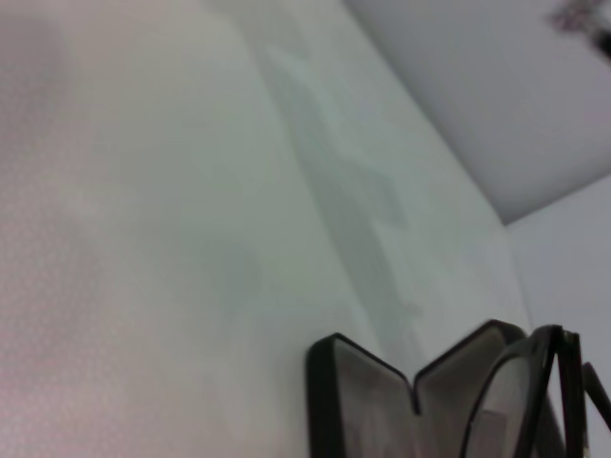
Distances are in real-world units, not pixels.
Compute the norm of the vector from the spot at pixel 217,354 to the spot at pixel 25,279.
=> 8.0 cm
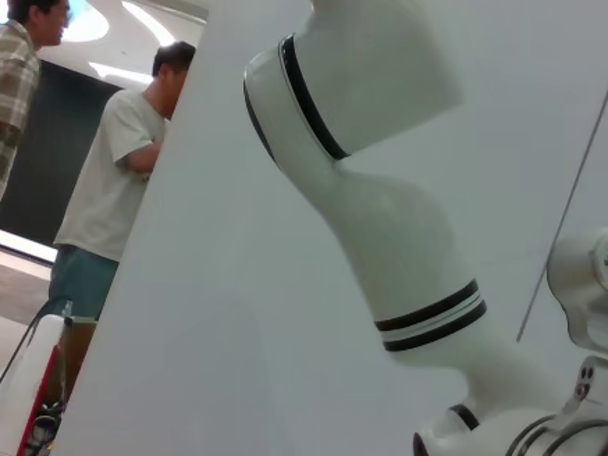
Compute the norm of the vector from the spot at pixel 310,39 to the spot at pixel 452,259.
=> 12.4 cm
